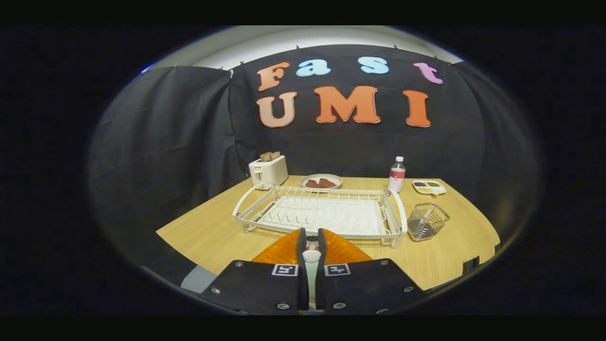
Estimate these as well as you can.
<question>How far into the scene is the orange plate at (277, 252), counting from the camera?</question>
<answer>About 9.7 centimeters.</answer>
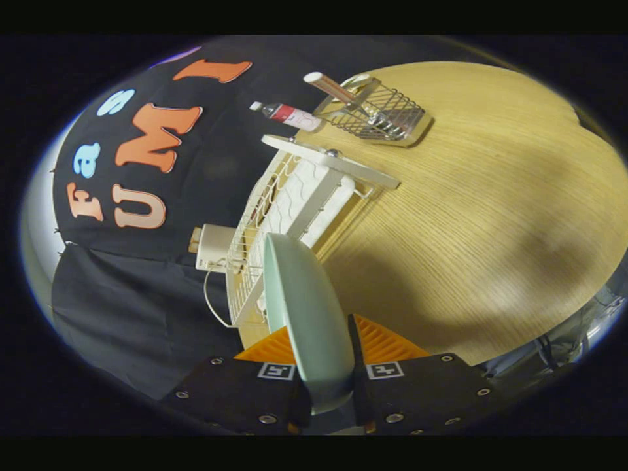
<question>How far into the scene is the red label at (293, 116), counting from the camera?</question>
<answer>About 40.6 centimeters.</answer>
